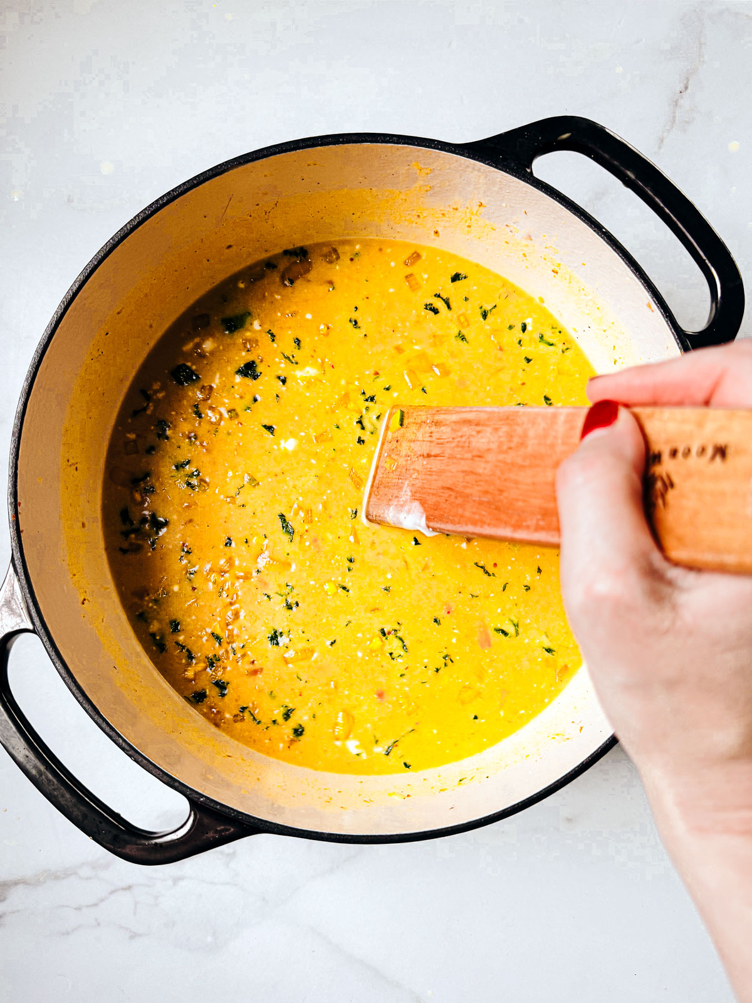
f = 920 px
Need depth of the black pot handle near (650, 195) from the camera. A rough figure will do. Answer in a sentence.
The depth of the black pot handle near (650, 195) is 346 mm.
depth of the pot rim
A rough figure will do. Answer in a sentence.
Along the camera's viewing axis, the pot rim is 351 mm out.
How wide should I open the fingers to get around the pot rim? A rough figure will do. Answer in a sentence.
The pot rim has a width of 264 mm.
